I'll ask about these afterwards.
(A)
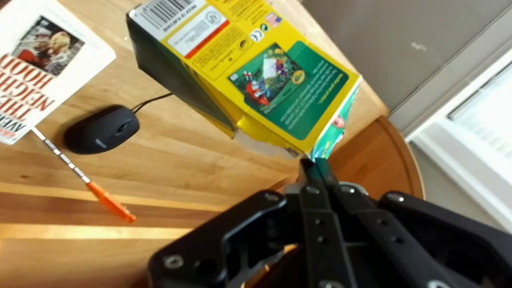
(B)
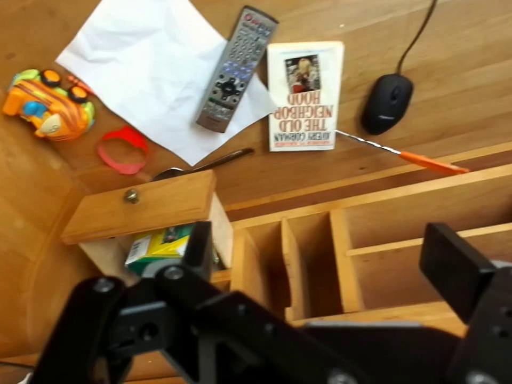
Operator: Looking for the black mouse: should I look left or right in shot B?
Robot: right
